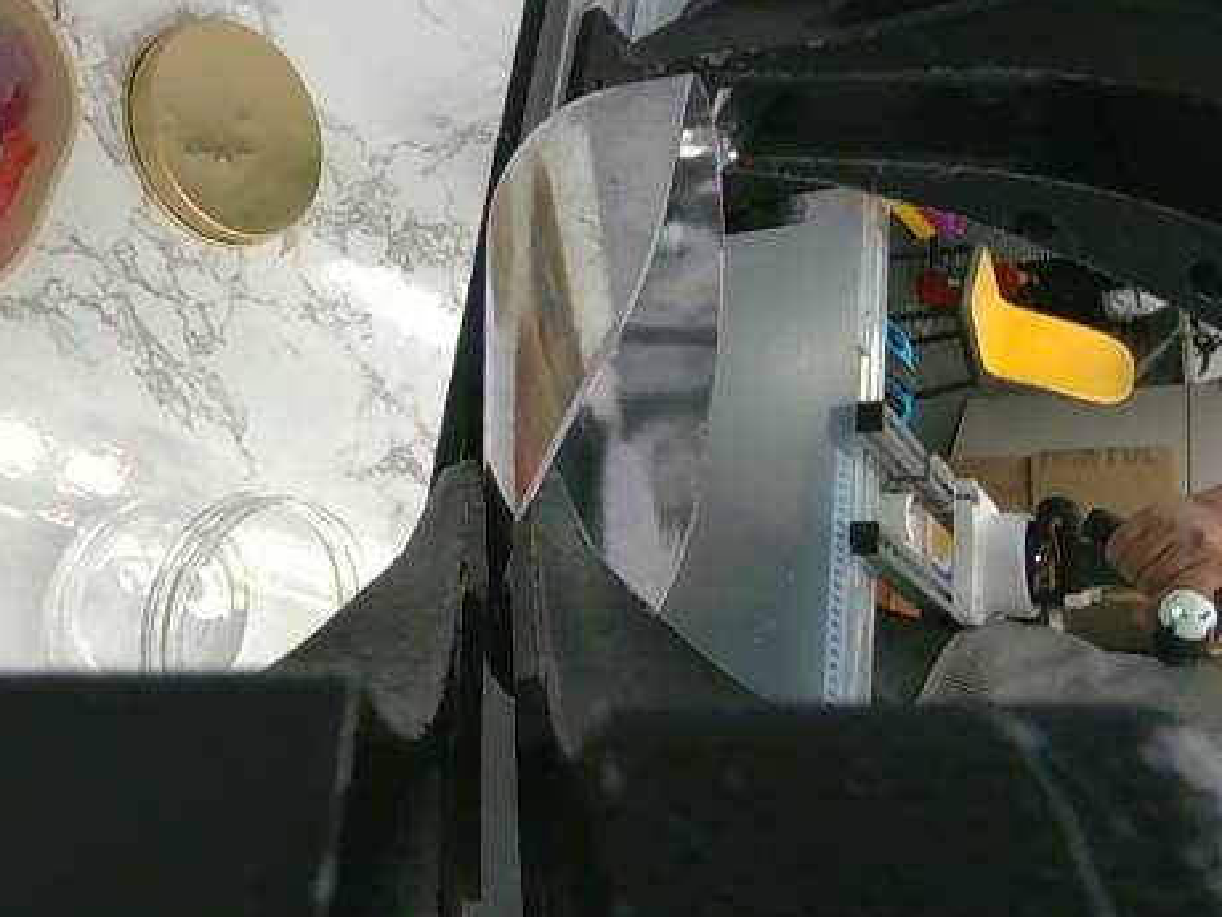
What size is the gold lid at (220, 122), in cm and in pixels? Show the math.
Physical size ≈ 8.0 cm
Opposite edges: (183, 28), (266, 238)
Size in pixels = √((266 − 183)² + (238 − 28)²) = 226 px
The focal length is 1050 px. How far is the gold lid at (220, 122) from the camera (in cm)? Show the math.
Distance = focal length × physical size / size in pixels = 1050 × 8.0 / 226 = 37.2 cm
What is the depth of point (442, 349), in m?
0.490
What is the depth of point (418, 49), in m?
0.496
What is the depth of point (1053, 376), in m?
3.316
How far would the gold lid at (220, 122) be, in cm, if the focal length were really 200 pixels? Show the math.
Distance = focal length × physical size / size in pixels = 200 × 8.0 / 226 = 7.1 cm
